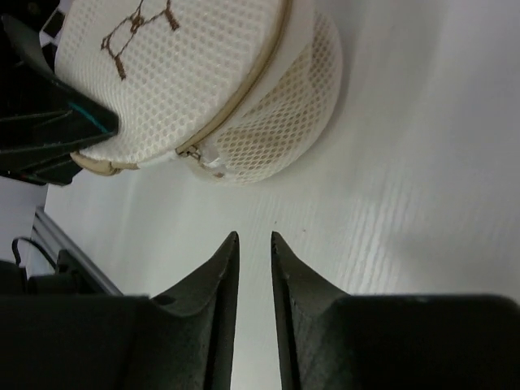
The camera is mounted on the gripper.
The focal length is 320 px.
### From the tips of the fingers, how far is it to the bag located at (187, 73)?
8.8 centimetres

